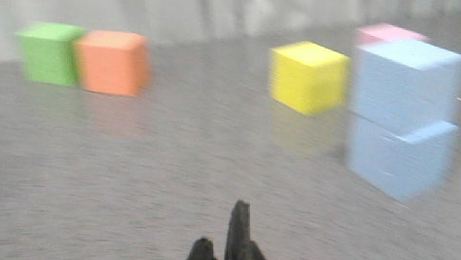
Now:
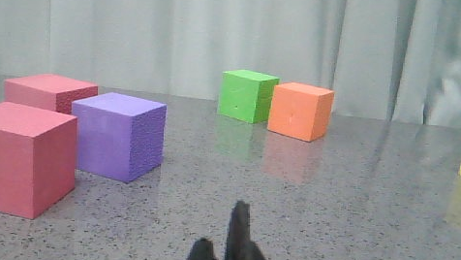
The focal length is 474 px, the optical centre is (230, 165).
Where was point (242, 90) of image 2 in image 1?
[48, 52]
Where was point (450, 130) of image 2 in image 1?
[264, 37]
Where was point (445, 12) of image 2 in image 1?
out of view
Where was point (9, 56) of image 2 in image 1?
out of view
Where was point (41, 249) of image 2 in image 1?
out of view
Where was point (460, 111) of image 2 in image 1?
[270, 15]
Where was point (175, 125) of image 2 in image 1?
out of view
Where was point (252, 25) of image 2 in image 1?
out of view
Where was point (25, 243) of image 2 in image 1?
out of view
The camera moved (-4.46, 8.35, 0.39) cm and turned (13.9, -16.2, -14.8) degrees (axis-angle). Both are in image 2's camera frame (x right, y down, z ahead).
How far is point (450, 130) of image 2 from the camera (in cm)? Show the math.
Match in image 1: (264, 37)
Lens distortion: small
Without the rotation = (264, 37) rotated by (-13.9, 16.2, 14.8) degrees = (420, 181)
Shift in y = 181 - 130 = 51 px
Pixels from centre = 181 - 165 = 16 px
Depth = (focal length * move down - pixels from centre * move ahead) / shift = (474 * 8.35 - 16 * 0.39) / 51 = (3957.9 - 6.24) / 51 = 3951.66 / 51 = 77.5 cm
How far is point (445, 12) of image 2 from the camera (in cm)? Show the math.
Match in image 1: out of view, so can't triangulate
Depth by eye: about 74.9 cm
